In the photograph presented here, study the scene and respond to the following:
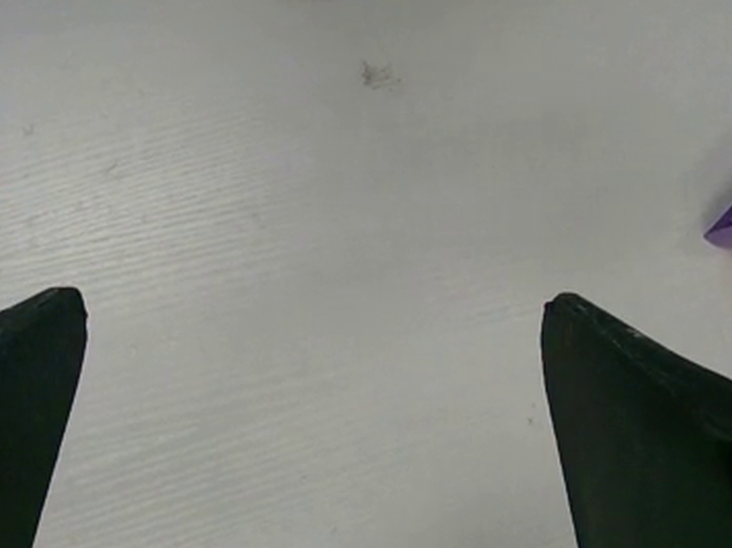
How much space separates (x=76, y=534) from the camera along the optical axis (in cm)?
35.0

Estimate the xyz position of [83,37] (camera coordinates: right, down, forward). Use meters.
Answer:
(-0.136, -0.113, 0.372)

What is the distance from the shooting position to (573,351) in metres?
0.131

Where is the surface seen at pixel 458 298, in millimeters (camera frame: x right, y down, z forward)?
(43, 11, 378)

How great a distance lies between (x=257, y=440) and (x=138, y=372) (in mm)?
61

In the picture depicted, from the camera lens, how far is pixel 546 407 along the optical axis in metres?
0.377

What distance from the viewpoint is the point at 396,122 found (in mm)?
384

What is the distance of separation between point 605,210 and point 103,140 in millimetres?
242

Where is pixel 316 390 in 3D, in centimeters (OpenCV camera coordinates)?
(-2.2, 5.2, 36.7)

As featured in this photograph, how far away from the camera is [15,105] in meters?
0.366

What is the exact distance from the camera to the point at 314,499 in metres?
0.362

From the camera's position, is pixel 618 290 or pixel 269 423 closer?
pixel 269 423

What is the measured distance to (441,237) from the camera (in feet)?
1.248

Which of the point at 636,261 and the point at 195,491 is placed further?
the point at 636,261

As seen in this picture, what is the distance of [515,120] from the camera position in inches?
15.36

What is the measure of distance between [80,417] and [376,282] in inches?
5.73

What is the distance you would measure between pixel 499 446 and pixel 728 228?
146 millimetres

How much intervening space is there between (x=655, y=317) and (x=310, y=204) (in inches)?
6.77

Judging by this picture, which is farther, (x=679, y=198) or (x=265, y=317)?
(x=679, y=198)

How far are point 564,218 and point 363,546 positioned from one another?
17.7cm

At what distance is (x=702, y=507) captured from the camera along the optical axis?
0.087 meters
